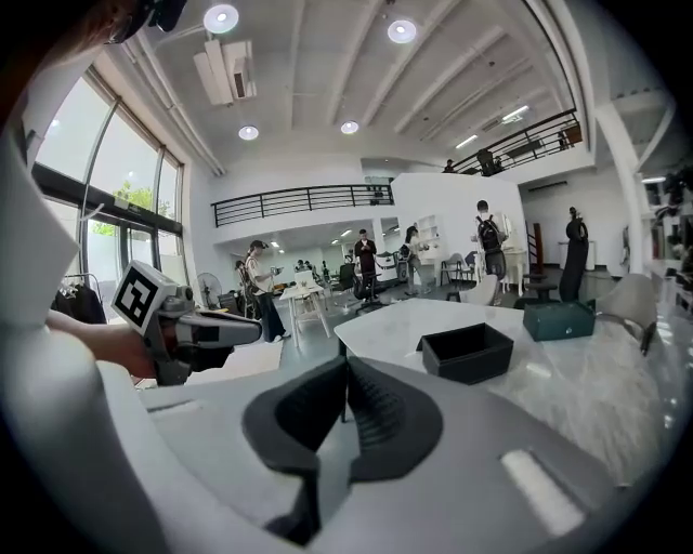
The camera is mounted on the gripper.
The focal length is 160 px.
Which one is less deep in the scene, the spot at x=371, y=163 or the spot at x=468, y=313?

The spot at x=468, y=313.

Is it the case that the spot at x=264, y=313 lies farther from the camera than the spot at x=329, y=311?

Nope.

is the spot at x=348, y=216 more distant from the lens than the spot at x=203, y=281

Yep.

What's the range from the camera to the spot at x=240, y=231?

About 14.1 feet.

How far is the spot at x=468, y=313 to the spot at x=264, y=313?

About 8.4 feet.

